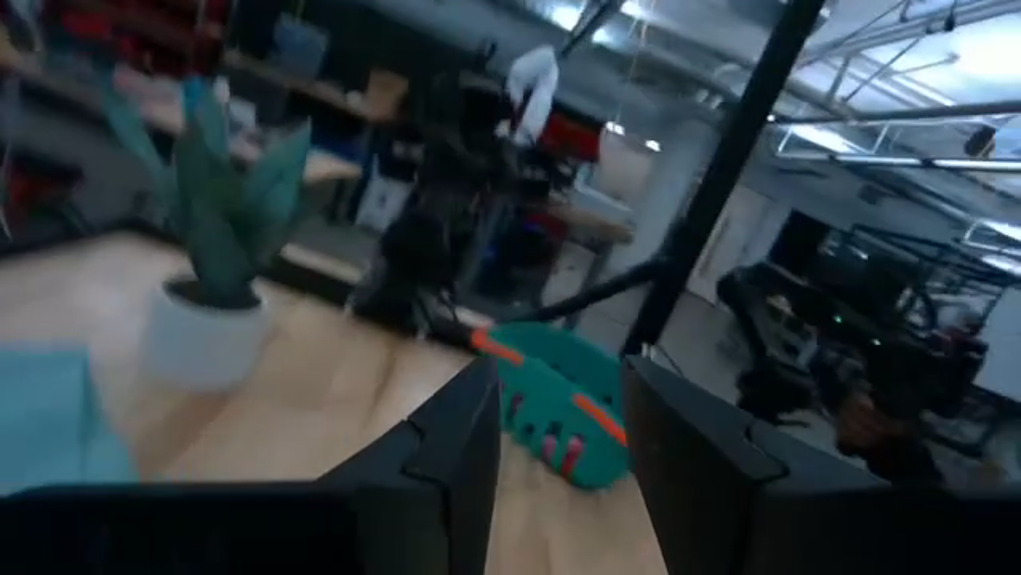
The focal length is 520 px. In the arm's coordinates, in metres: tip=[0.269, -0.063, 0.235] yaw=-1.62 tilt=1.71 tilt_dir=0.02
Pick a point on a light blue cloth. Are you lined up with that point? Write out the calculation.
Light blue cloth: pixel (61, 446)
Where the gripper would land, going straight down: below the picture
Offset right in the picture ~ -0.216 m
Offset up in the picture ~ 0.194 m
Picture right, in the arm's axes = (cos(yaw), sin(yaw)) = (cos(-1.62), sin(-1.62)) = (-0.049, -0.999)
Picture up, in the arm's axes = (-sin(yaw), cos(yaw)) = (0.999, -0.049)
Move = offset right * picture right + offset up * picture up = -0.216 * (-0.049, -0.999) + 0.194 * (0.999, -0.049) = (0.204, 0.206) m
Goal = tip + move = (0.269, -0.063) + (0.204, 0.206) = (0.473, 0.143) m
Length of the move = sqrt(0.204**2 + 0.206**2) = 0.290 m
Lined up (within 0.02 m)? 0.290 >= 0.02, so no
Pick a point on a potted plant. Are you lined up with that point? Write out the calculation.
Potted plant: pixel (232, 213)
Where the gripper would land, going straight down: below the picture
Offset right in the picture ~ -0.220 m
Offset up in the picture ~ 0.304 m
Picture right, in the arm's axes = (cos(yaw), sin(yaw)) = (cos(-1.62), sin(-1.62)) = (-0.049, -0.999)
Picture up, in the arm's axes = (-sin(yaw), cos(yaw)) = (0.999, -0.049)
Move = offset right * picture right + offset up * picture up = -0.220 * (-0.049, -0.999) + 0.304 * (0.999, -0.049) = (0.314, 0.205) m
Goal = tip + move = (0.269, -0.063) + (0.314, 0.205) = (0.583, 0.142) m
Length of the move = sqrt(0.314**2 + 0.205**2) = 0.375 m
Lined up (within 0.02 m)? 0.375 >= 0.02, so no
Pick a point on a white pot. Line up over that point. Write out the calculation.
White pot: pixel (203, 342)
Where the gripper would land, going straight down: below the picture
Offset right in the picture ~ -0.210 m
Offset up in the picture ~ 0.312 m
Picture right, in the arm's axes = (cos(yaw), sin(yaw)) = (cos(-1.62), sin(-1.62)) = (-0.049, -0.999)
Picture up, in the arm's axes = (-sin(yaw), cos(yaw)) = (0.999, -0.049)
Move = offset right * picture right + offset up * picture up = -0.210 * (-0.049, -0.999) + 0.312 * (0.999, -0.049) = (0.322, 0.195) m
Goal = tip + move = (0.269, -0.063) + (0.322, 0.195) = (0.591, 0.132) m
Length of the move = sqrt(0.322**2 + 0.195**2) = 0.376 m
Lined up to begin with (within 0.02 m)? 0.376 >= 0.02, so no
